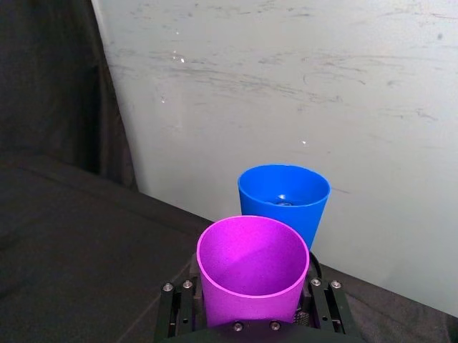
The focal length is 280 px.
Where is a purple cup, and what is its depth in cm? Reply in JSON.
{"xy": [253, 257], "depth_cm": 14.3}
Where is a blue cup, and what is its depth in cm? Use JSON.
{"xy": [290, 194], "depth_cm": 22.4}
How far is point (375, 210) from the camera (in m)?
0.562
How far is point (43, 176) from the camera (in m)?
0.560
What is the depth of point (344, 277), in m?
0.338
